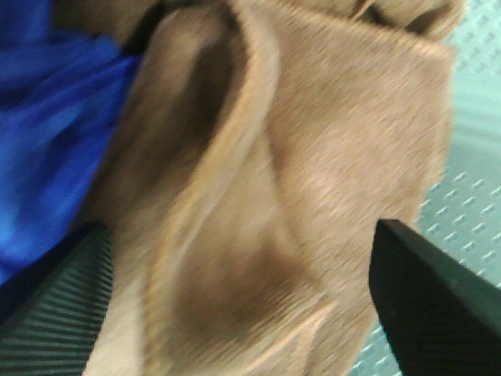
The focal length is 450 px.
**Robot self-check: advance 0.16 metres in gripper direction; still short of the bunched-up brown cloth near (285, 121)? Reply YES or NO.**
NO

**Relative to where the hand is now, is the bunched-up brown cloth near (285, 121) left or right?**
right

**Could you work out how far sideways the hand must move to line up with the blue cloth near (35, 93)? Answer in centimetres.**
left: 5.1 centimetres

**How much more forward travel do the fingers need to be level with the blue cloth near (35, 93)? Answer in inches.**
0.4 inches

